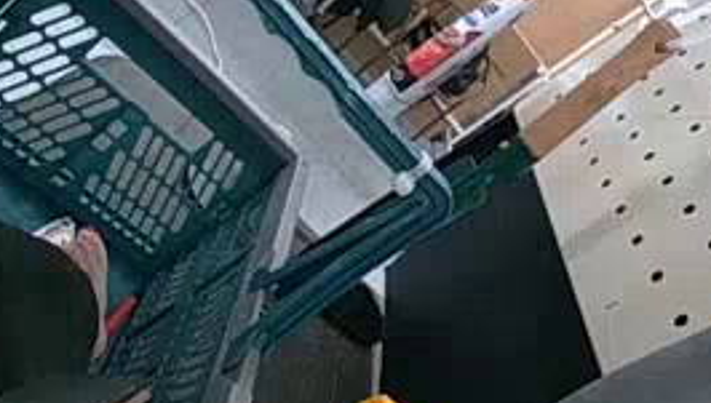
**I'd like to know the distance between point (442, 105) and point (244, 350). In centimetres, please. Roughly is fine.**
363 cm

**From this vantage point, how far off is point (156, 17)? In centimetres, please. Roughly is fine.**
36 cm

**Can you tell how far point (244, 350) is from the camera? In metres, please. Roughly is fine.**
0.26 m

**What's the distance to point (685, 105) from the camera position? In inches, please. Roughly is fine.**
13 in

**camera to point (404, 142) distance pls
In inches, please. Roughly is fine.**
9 in

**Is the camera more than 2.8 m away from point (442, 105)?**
Yes

